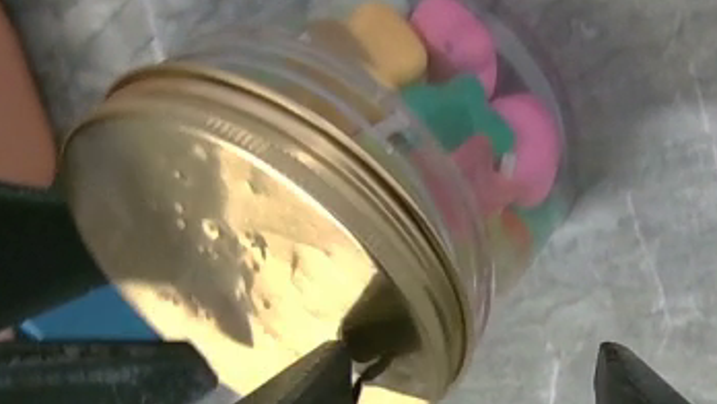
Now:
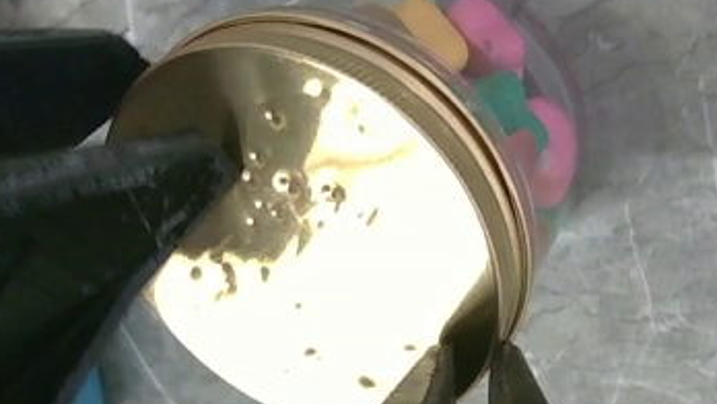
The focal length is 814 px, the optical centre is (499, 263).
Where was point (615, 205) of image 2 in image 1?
[617, 195]
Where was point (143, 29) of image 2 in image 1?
[165, 36]
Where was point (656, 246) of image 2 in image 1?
[663, 238]
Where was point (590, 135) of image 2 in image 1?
[584, 124]
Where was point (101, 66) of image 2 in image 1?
moved
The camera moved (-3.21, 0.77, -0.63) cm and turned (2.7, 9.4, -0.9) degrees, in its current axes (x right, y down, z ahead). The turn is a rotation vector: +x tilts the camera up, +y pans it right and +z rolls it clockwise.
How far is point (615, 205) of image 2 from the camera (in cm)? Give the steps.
Same point in image 1: (617, 195)
Lens distortion: small
Corrected for the turn = (617, 195) rotated by (-2.7, -9.4, 0.9) degrees = (483, 235)
Shift in x = 483 - 615 = -132 px
Pixels from centre = 483 - 499 = -16 px
Depth = (focal length * move right - pixels from centre * move ahead) / shift = (814 * (-3.21) - (-16) * (-0.63)) / (-132) = (-2612.94 - 10.08) / (-132) = -2623.02 / (-132) = 19.9 cm
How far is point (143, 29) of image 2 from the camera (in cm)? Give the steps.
Same point in image 1: (165, 36)
Lens distortion: small
Corrected for the turn = (165, 36) rotated by (-2.7, -9.4, 0.9) degrees = (5, 53)
Shift in x = 5 - 143 = -138 px
Pixels from centre = 5 - 499 = -494 px
Depth = (focal length * move right - pixels from centre * move ahead) / shift = (814 * (-3.21) - (-494) * (-0.63)) / (-138) = (-2612.94 - 311.22) / (-138) = -2924.16 / (-138) = 21.2 cm
